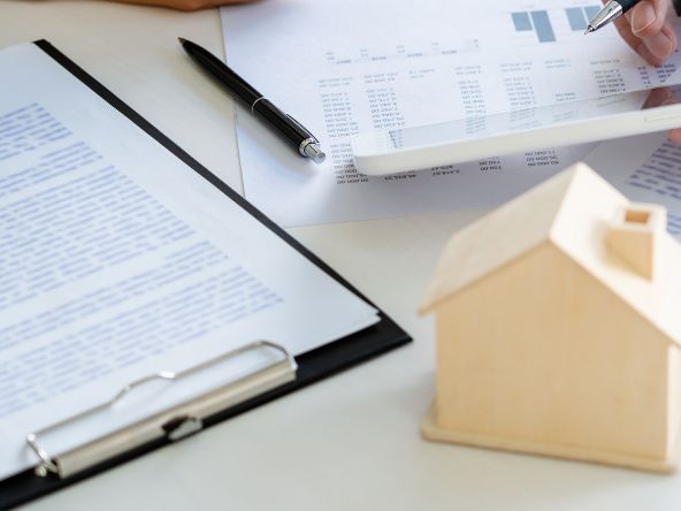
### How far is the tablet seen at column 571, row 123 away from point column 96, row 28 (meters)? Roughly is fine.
about 0.28 m

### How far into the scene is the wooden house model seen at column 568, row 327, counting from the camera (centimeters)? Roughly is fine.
about 65 cm

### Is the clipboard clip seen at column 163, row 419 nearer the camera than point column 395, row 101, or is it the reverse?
the clipboard clip seen at column 163, row 419

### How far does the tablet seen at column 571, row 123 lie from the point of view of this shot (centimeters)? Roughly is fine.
about 76 cm

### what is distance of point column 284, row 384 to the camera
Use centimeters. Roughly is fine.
about 70 cm

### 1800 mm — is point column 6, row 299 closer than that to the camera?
yep

